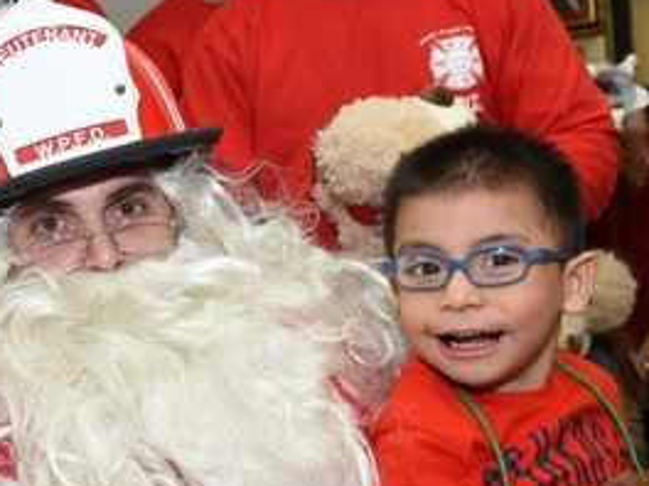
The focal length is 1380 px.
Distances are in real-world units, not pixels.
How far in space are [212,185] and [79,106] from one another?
8.1 inches

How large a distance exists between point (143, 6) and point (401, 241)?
4470 mm

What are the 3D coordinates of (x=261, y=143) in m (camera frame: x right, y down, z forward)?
(-0.12, -0.19, 2.67)

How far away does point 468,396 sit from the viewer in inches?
60.7

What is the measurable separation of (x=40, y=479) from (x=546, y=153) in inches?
27.8

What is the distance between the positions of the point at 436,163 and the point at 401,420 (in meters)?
0.31

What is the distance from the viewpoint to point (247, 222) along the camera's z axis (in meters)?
1.74

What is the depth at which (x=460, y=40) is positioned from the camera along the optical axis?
263 cm

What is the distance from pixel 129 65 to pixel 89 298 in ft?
1.17

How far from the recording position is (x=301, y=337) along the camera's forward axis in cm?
156

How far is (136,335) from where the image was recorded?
4.81ft

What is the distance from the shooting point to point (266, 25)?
2701 millimetres

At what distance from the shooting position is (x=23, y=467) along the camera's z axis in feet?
4.35

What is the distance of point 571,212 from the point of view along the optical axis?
1.61 meters

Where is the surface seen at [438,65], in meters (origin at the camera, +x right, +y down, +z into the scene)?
(0.21, -0.33, 2.61)

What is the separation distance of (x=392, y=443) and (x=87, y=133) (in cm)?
52

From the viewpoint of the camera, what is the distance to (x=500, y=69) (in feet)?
8.77

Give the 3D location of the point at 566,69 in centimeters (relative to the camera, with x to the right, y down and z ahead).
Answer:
(45, -32, 266)
